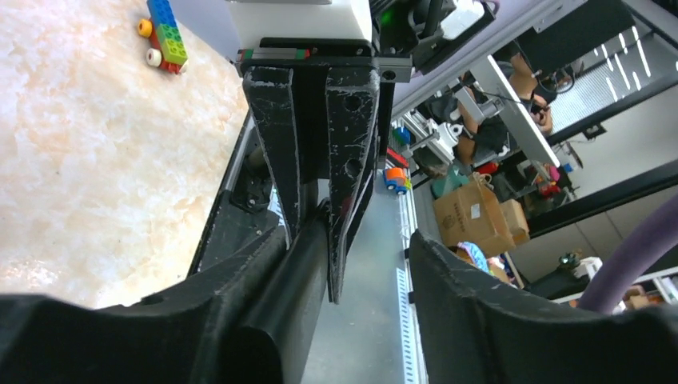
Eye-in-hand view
Compared with the jaws, the remote located at (297, 272) is off to the left.
